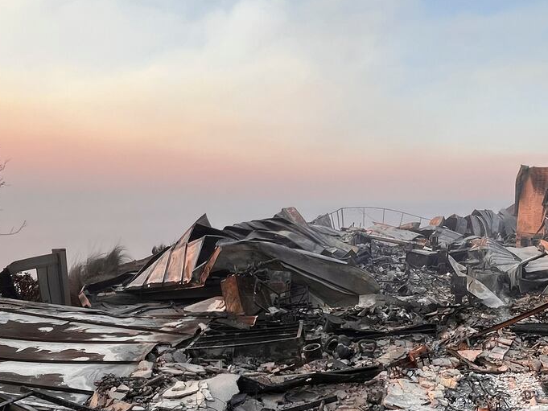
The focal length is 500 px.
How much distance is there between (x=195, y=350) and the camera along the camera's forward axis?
694 centimetres

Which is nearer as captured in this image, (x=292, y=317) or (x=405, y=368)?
(x=405, y=368)

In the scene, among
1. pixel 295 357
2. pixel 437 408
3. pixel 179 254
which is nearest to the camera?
pixel 437 408

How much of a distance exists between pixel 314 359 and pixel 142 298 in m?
5.03

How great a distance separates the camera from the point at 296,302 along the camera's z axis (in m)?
9.58

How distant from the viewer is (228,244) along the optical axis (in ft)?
33.2

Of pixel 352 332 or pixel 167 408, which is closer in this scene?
pixel 167 408

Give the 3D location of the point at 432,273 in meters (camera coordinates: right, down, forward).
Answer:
(4.83, 2.08, 14.49)

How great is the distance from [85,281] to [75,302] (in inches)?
63.9

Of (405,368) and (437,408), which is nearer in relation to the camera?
(437,408)

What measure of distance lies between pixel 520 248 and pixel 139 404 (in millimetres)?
15824

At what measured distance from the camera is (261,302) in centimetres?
891

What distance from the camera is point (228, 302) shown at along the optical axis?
8.62 m

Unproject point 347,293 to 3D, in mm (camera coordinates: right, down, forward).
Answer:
(1462, 1749, 9617)

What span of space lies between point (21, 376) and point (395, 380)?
4.14 m

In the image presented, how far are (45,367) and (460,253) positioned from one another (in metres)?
13.2

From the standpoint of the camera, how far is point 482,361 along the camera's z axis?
5.73 meters

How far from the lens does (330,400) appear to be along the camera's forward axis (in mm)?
4800

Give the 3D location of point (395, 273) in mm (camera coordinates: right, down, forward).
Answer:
(3635, 2047, 14385)

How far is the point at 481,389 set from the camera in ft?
16.3

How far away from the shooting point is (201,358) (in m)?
6.82

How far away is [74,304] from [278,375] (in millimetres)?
7834

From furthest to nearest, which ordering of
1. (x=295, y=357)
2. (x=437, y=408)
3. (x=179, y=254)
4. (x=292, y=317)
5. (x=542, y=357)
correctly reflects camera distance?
(x=179, y=254) → (x=292, y=317) → (x=295, y=357) → (x=542, y=357) → (x=437, y=408)
